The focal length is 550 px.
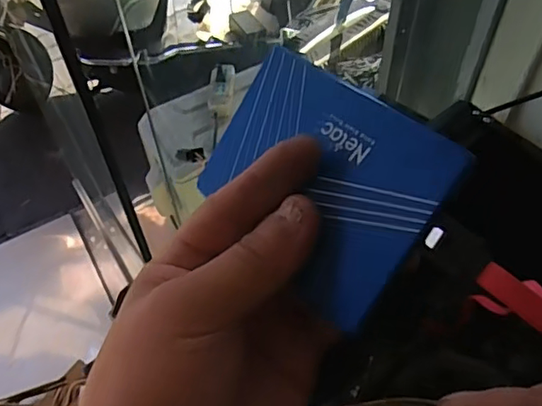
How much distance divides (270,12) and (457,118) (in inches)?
56.73

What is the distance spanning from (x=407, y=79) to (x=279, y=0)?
0.824m

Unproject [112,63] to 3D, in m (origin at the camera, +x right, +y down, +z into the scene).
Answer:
(-0.486, -0.430, 1.685)

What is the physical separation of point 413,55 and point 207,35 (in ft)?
3.029

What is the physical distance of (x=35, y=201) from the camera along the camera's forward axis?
1.753 meters

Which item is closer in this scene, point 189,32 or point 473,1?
point 473,1

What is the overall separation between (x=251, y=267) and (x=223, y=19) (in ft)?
5.307

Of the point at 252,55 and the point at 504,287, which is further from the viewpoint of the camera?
the point at 252,55

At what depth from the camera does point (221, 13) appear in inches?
66.20

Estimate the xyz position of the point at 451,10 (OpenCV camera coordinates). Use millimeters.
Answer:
(253, -271, 769)

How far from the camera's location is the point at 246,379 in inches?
7.03

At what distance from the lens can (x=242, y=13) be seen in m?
1.683

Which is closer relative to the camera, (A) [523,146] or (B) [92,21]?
(A) [523,146]

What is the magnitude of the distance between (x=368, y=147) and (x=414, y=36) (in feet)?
2.480

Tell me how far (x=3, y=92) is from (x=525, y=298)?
71.00 inches

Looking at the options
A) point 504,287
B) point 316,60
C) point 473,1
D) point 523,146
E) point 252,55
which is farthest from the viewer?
point 252,55

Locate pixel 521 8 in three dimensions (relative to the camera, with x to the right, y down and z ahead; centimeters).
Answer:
(33.4, -25.8, 72.9)

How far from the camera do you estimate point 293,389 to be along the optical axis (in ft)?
0.657

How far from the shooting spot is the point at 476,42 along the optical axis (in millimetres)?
775

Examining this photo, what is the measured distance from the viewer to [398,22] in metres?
0.889

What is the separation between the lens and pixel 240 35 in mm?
1666

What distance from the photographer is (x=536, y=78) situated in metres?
0.763

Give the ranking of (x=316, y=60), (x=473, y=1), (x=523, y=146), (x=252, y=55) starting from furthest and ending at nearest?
(x=252, y=55) → (x=316, y=60) → (x=473, y=1) → (x=523, y=146)
